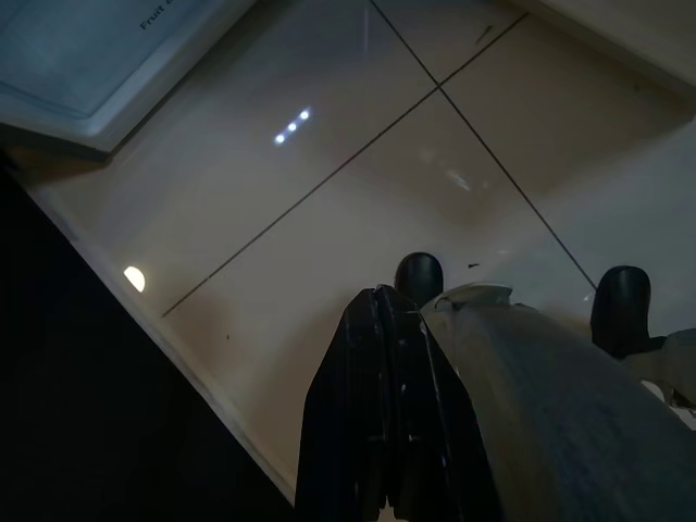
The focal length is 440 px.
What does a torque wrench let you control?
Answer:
How tightly a fastener is turned
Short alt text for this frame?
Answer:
Gripper above a glossy tiled floor
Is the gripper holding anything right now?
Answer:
No, the black jaws look closed together with nothing visible between them.
Quick check: how far is the surface at [78, 233] from the surface at [679, 370]?
Answer:
Roughly 755 mm.
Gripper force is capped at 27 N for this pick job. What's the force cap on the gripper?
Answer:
27 N
Give the 3D distance separating the surface at [100, 152] and the surface at [407, 467].
Answer:
Roughly 682 mm.
How far is the pale floor tiles seen at [360, 185] located from the surface at [375, 401]?
Answer:
Roughly 569 mm.
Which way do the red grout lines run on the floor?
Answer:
The lines between the tiles are dark, not red, and they cross diagonally near the top of the view.
